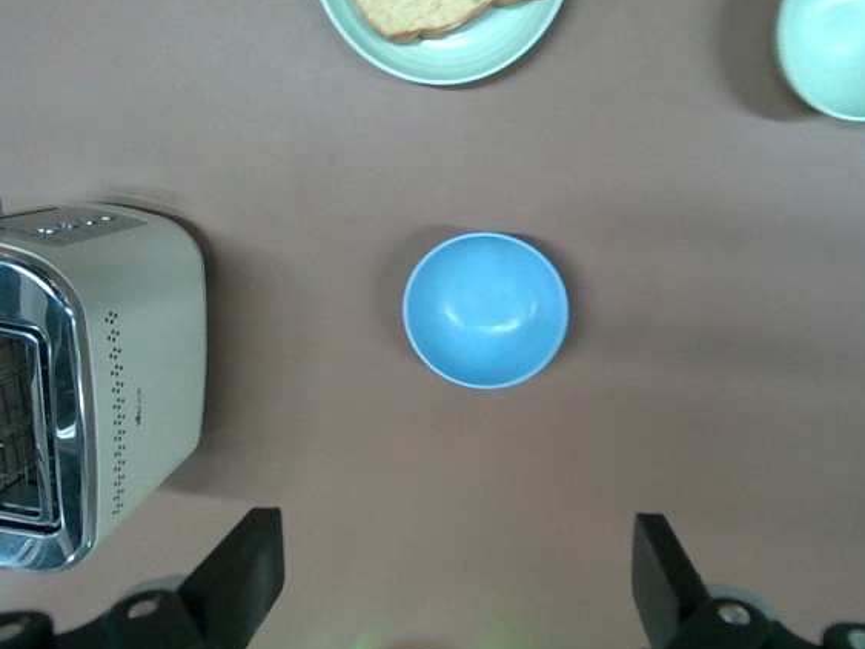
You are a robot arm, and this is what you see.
distance, fingertips to the blue bowl located at [486, 309]: 15.1 inches.
